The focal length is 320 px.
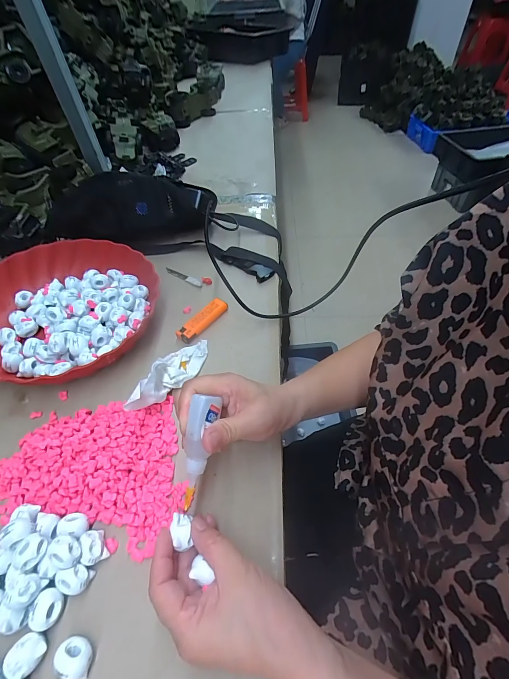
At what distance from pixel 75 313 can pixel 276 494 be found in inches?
13.43

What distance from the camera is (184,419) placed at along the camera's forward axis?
10.53 inches

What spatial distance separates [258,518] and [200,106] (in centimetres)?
119.9

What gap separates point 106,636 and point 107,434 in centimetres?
16.2

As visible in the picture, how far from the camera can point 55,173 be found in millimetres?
632

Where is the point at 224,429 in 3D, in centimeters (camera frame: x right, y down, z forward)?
(-2.5, 7.4, 26.5)

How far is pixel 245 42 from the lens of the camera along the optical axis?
151.2 centimetres

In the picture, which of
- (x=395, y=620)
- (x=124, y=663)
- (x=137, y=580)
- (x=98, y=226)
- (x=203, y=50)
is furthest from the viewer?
(x=203, y=50)

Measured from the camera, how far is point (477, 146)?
6.915ft

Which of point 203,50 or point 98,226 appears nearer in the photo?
point 98,226

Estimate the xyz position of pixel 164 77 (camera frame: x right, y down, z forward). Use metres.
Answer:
(-0.335, -0.975, 1.202)

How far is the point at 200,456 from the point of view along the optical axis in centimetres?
26.0

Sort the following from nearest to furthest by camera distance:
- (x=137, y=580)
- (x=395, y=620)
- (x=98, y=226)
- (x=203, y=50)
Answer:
1. (x=137, y=580)
2. (x=395, y=620)
3. (x=98, y=226)
4. (x=203, y=50)

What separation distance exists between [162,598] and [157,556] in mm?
27

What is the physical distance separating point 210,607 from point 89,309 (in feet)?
1.18

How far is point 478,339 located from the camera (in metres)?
0.21

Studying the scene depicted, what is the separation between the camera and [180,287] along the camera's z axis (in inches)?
19.58

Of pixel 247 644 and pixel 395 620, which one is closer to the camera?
pixel 247 644

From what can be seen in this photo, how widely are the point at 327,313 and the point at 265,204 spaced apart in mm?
918

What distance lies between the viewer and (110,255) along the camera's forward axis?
506mm

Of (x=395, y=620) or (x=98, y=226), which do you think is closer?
(x=395, y=620)

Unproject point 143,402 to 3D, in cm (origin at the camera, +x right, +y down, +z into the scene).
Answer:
(-11.4, 6.5, 33.0)

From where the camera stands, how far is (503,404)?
0.623 ft
